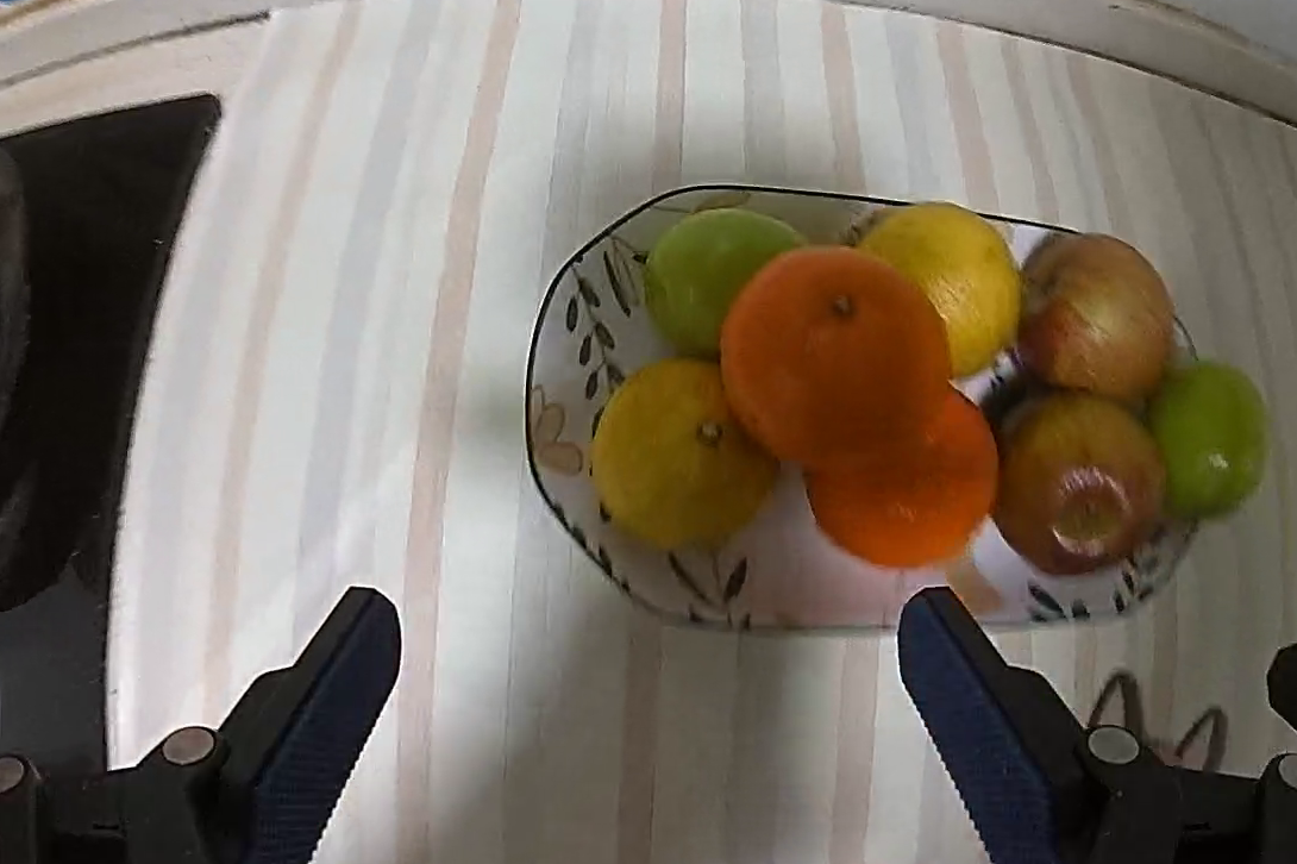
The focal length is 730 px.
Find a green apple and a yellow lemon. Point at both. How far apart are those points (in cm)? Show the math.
Green apple: pixel (709, 252), depth ≈ 22.7 cm
Yellow lemon: pixel (676, 468), depth ≈ 20.3 cm
Gap across the image ≈ 6.6 cm
Depth gap = 22.7 - 20.3 = 2.4 cm
Distance = sqrt(gap across the image^2 + depth gap^2) = sqrt(6.6^2 + 2.4^2) = 7.0 cm
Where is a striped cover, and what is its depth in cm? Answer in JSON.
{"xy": [577, 784], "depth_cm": 23.4}
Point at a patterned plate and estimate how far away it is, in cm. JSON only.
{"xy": [775, 575], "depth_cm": 24.1}
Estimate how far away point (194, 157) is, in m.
0.30
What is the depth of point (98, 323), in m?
0.27
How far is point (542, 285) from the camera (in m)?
0.28
